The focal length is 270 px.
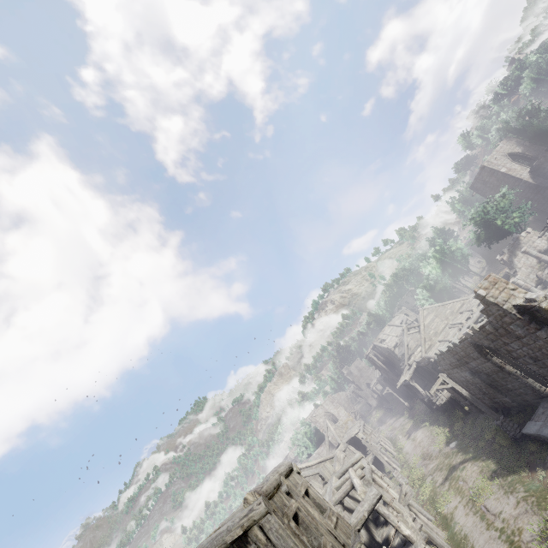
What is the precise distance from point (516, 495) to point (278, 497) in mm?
12665

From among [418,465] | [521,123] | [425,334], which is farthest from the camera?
[521,123]

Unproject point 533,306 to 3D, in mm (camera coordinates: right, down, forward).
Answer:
(10332, 1315, 10930)

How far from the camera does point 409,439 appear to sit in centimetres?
3412

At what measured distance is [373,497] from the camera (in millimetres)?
13086

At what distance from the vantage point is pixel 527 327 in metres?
11.5

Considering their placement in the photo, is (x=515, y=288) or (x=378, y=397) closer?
(x=515, y=288)

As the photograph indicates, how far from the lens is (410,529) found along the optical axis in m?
12.4

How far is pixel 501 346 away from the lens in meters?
14.2

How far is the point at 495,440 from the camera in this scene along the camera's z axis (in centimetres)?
1755

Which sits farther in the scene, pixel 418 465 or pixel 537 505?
pixel 418 465

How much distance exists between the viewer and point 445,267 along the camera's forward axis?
4031 centimetres

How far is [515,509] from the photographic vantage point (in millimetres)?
12094

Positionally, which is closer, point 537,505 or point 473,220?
point 537,505

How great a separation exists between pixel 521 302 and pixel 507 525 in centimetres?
979

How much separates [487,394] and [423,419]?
2046 centimetres

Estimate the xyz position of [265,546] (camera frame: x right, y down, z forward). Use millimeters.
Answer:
(-186, 6232, 6262)

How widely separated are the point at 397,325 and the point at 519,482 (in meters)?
37.1

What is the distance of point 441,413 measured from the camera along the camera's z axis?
30.9 m

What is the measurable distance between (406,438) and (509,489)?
26052 millimetres

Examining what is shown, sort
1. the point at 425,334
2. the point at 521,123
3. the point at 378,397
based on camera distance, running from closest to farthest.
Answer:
1. the point at 425,334
2. the point at 521,123
3. the point at 378,397

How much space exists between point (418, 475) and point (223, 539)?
79.3 feet

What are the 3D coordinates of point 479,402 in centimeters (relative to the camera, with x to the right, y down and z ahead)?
(1241, 777, 1652)
